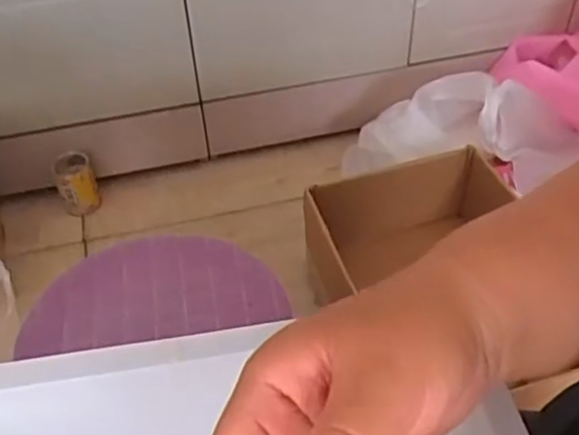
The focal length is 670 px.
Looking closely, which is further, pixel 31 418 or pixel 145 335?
pixel 145 335

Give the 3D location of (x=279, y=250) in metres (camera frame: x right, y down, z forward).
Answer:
(-0.017, 0.054, 1.094)

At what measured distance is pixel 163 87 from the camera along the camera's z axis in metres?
1.106

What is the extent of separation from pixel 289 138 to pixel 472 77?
1.152 feet

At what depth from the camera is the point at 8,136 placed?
1067 mm

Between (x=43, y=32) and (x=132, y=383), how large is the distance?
2.680 feet

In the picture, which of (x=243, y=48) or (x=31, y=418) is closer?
(x=31, y=418)

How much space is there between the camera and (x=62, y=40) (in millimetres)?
1000

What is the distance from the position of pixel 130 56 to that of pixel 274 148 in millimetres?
329

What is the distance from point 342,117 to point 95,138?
45.2 cm

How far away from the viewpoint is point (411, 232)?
1.062m

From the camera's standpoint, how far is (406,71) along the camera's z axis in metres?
1.230

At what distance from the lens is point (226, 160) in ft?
4.084

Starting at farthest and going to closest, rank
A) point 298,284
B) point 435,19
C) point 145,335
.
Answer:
point 435,19, point 298,284, point 145,335

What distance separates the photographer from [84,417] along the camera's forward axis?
0.318 meters

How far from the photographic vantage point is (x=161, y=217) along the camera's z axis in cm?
119.5

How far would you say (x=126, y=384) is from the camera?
0.310m

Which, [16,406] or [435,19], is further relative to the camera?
[435,19]

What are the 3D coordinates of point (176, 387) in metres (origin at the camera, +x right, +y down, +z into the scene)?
(-0.054, 0.081, 0.317)

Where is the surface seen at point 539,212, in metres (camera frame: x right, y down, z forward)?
(0.104, -0.002, 0.279)

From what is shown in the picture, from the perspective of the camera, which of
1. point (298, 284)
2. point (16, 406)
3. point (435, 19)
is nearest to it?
point (16, 406)

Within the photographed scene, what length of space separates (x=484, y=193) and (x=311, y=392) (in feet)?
2.989

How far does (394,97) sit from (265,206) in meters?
0.328
